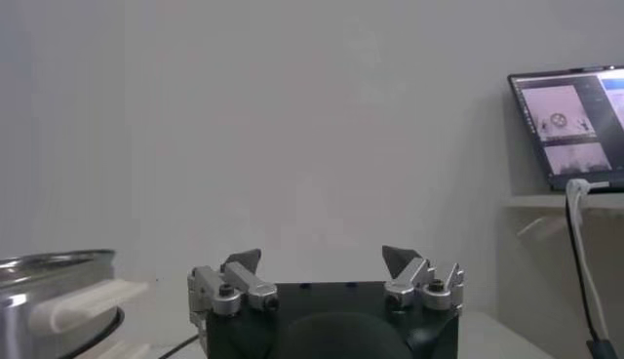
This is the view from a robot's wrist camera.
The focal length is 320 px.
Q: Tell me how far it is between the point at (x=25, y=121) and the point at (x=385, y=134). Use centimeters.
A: 73.0
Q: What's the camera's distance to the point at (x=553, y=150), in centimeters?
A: 59.0
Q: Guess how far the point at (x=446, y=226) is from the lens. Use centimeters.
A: 65.6
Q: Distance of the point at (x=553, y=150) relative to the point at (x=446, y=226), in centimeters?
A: 23.8
